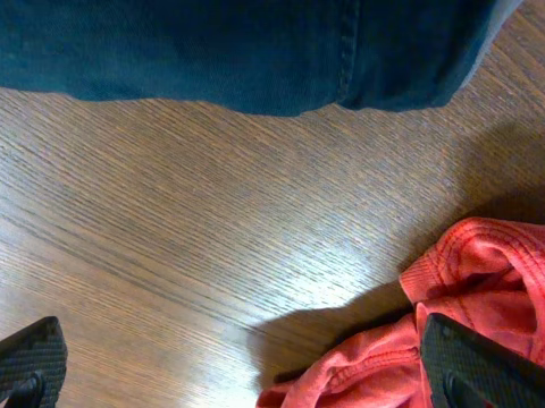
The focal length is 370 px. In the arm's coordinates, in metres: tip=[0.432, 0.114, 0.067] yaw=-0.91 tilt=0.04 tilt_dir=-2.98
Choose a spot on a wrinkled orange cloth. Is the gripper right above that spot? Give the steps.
Wrinkled orange cloth: pixel (511, 277)
Going straight down, the gripper lands at: (247, 200)
Error right in the image ≈ 0.115 m
Error up in the image ≈ -0.026 m
Image right, in the arm's axes = (cos(yaw), sin(yaw)) = (cos(-0.91), sin(-0.91)) = (0.614, -0.790)
Image up, in the arm's axes = (-sin(yaw), cos(yaw)) = (0.790, 0.614)
Move = error right * image right + error up * image up = 0.115 * (0.614, -0.790) + (-0.026) * (0.790, 0.614) = (0.050, -0.107) m
Target = tip + move = (0.432, 0.114) + (0.050, -0.107) = (0.482, 0.007) m
Distance to move = sqrt(0.050^2 + (-0.107)^2) = 0.118 m
Lined up (within 0.02 m)? 0.118 >= 0.02, so no
